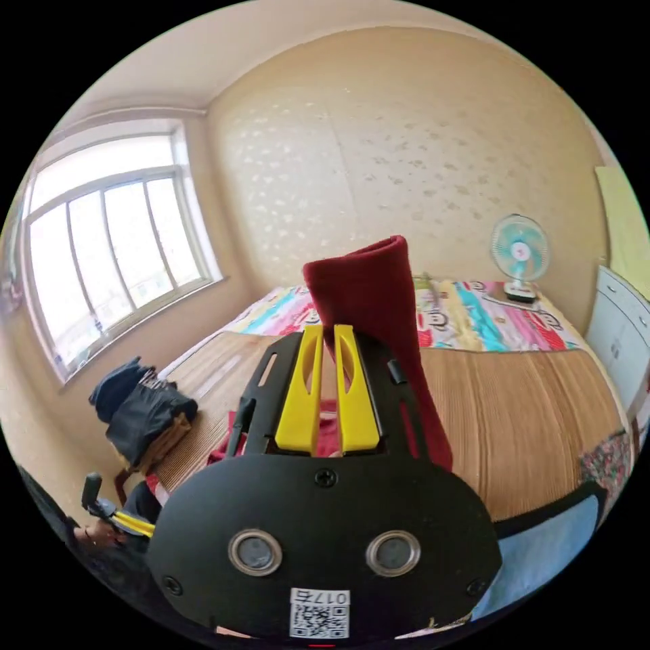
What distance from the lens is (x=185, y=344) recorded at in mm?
1460

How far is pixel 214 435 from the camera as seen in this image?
0.523m

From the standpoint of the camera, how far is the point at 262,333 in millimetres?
1135

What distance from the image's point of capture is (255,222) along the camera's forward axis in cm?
163.9

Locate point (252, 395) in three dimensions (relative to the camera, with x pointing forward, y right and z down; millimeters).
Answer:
(74, -30, 27)

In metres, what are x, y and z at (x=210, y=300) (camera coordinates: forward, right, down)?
(1.690, -1.153, -0.308)

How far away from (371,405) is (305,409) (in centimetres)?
2.6

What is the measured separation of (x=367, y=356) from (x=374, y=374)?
0.012m

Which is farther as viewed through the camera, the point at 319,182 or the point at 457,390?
the point at 319,182

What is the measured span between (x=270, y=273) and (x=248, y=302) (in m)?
0.441

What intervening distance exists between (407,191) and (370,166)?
0.325 meters

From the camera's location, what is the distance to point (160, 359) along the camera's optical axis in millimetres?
1269

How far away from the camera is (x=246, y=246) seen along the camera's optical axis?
1844 millimetres

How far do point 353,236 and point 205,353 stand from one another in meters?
1.362

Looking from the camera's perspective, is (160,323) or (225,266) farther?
(225,266)

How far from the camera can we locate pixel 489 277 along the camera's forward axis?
1.064 metres

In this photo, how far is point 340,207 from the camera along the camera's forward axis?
129.1cm

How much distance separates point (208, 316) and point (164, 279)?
616 millimetres

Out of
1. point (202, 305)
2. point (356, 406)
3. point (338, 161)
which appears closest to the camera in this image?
point (356, 406)

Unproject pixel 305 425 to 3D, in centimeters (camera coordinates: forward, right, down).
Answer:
(6.5, -0.7, 3.5)

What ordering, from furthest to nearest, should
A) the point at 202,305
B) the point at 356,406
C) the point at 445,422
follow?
the point at 202,305, the point at 445,422, the point at 356,406

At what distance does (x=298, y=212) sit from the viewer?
1.435 meters

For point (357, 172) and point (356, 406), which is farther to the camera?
point (357, 172)
